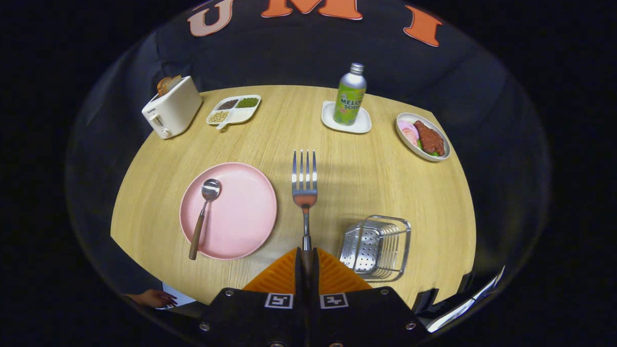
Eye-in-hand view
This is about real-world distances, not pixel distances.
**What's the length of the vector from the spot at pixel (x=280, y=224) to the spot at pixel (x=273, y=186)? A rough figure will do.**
9 cm

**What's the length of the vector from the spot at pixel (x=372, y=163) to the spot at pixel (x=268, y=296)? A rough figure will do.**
36 cm

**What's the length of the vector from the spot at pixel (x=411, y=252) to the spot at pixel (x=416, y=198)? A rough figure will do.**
13 cm

